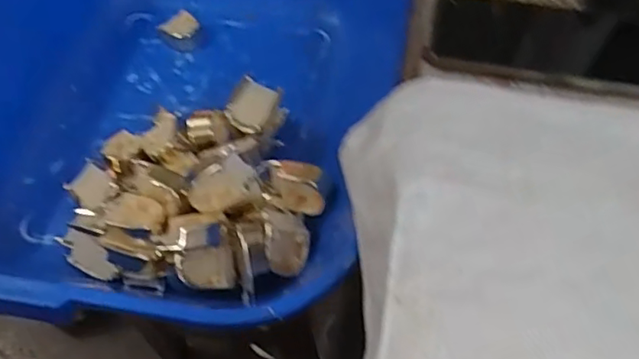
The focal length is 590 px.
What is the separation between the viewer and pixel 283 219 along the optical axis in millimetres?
576

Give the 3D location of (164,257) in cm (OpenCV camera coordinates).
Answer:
(-14.6, 7.4, 55.3)

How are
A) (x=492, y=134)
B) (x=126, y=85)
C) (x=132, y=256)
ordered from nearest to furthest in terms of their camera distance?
(x=492, y=134) < (x=132, y=256) < (x=126, y=85)

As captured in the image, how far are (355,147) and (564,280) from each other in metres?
0.164

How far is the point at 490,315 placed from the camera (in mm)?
325

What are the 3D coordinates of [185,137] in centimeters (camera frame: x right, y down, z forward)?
(-14.7, -4.6, 64.2)

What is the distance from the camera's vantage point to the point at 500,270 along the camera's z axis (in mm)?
341

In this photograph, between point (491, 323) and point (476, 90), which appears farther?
point (476, 90)

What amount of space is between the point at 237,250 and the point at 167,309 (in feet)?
0.495

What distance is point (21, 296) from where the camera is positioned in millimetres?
436

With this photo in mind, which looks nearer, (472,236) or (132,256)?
(472,236)

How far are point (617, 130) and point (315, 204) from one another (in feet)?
0.942

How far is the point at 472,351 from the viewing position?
1.024 feet

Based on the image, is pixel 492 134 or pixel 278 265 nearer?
pixel 492 134

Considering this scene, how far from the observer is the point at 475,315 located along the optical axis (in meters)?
0.325

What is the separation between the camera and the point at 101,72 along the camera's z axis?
0.793 metres

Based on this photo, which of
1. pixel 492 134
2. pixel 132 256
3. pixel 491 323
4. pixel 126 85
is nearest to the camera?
pixel 491 323

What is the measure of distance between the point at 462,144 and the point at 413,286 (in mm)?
103

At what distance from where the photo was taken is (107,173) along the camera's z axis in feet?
2.087

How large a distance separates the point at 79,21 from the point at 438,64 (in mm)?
562

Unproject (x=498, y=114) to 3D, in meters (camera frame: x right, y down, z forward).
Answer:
(0.120, -0.043, 0.391)

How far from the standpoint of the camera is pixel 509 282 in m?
0.337

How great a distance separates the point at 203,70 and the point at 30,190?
26.6 cm
